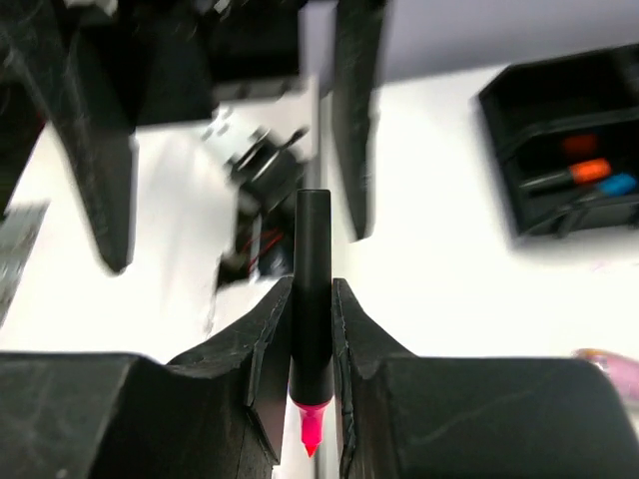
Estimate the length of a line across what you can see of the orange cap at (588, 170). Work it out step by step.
Real size ≈ 4.9 cm
Endpoints: (572, 175), (609, 166)
Apparent size = √((609 − 572)² + (175 − 166)²) = 38 px
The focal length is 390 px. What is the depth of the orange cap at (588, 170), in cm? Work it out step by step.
Distance from the camera = focal length × real size / apparent size = 390 × 4.9 / 38 = 50.3 cm
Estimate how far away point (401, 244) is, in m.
0.53
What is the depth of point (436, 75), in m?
0.67
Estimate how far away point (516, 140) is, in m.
0.50
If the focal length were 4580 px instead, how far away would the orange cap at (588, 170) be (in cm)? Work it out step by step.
Distance from the camera = focal length × real size / apparent size = 4580 × 4.9 / 38 = 590.6 cm
